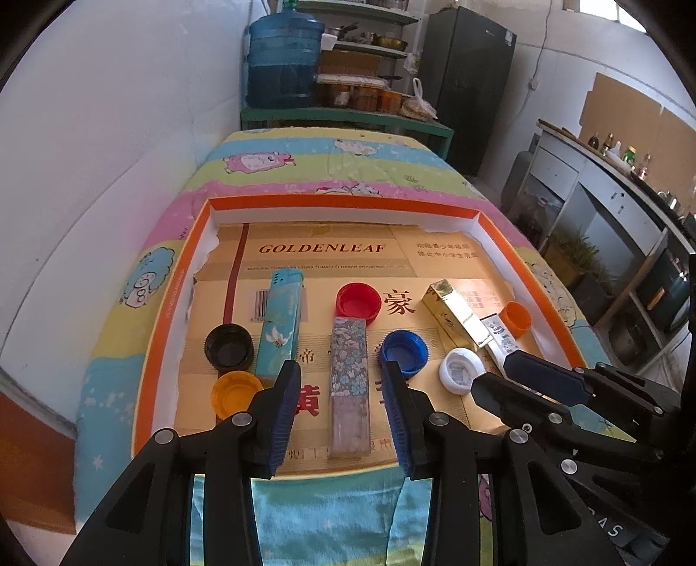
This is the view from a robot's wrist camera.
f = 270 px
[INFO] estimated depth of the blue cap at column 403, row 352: 6.7 inches
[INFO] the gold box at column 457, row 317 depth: 7.0 inches
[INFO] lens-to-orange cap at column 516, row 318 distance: 7.9 inches
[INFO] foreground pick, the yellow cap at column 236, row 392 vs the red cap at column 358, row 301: the yellow cap
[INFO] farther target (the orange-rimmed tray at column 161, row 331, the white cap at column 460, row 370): the white cap
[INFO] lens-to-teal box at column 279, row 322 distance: 6.4 inches
